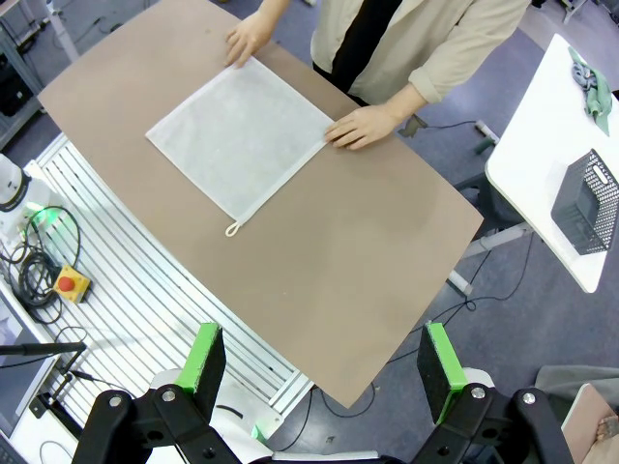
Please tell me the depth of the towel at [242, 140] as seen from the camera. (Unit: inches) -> about 31.7 in
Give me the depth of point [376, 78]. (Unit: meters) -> about 0.892 m
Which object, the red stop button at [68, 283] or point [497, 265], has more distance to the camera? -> point [497, 265]
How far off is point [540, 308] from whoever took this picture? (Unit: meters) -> about 1.851 m
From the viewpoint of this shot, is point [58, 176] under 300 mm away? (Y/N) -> N
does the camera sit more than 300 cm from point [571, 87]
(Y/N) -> N
